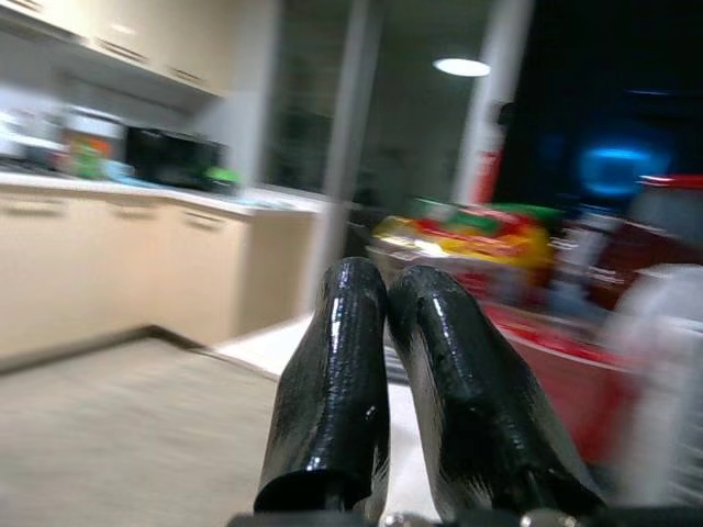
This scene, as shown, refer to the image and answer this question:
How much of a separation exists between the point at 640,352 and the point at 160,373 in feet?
1.01

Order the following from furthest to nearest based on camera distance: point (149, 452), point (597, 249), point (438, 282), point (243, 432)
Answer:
1. point (597, 249)
2. point (243, 432)
3. point (149, 452)
4. point (438, 282)

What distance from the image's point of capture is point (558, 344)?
29.2cm

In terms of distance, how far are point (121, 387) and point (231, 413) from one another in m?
0.07

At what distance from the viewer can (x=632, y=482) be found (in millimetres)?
246

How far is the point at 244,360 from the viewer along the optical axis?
14.56 inches

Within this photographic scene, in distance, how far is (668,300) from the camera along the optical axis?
0.26 meters

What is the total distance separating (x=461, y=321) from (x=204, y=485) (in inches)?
7.92

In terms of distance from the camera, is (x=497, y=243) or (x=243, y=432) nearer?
(x=243, y=432)

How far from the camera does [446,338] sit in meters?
0.07

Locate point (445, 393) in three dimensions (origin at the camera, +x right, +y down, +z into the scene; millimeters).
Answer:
(13, 19, 61)

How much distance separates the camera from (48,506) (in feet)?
0.61

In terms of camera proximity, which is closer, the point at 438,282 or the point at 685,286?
the point at 438,282

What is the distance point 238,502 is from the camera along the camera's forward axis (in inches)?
8.28

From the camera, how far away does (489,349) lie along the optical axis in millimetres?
66

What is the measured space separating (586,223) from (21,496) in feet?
1.43

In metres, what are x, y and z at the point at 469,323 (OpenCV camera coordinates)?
(0.018, 0.011, 0.070)

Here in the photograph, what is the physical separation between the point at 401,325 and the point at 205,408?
243 millimetres

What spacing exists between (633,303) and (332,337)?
0.879 ft

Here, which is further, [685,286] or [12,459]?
[685,286]

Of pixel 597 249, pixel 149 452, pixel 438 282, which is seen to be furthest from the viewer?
pixel 597 249

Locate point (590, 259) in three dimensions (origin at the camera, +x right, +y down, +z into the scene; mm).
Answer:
(209, 4, 390)

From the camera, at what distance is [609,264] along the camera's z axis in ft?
1.25
